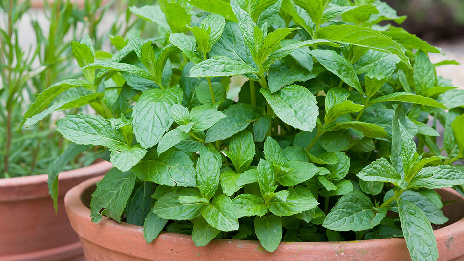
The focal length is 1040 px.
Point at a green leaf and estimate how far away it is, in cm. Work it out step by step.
Pixel: (363, 39)
Edge pixels: (318, 29), (405, 51)
Size in pixels = sqrt((405 - 318)^2 + (51 - 29)^2) = 90 px
Real size: about 7.1 cm
Distance = focal length * real size / size in pixels = 1040 * 7.1 / 90 = 82.0 cm
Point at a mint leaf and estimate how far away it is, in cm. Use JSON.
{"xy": [419, 241], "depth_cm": 81.9}
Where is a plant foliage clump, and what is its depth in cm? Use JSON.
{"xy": [280, 119], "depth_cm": 82.9}
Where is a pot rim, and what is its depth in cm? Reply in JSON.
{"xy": [261, 258], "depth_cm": 82.7}
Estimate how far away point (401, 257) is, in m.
0.83
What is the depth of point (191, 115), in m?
0.85
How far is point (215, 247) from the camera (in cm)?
83.6
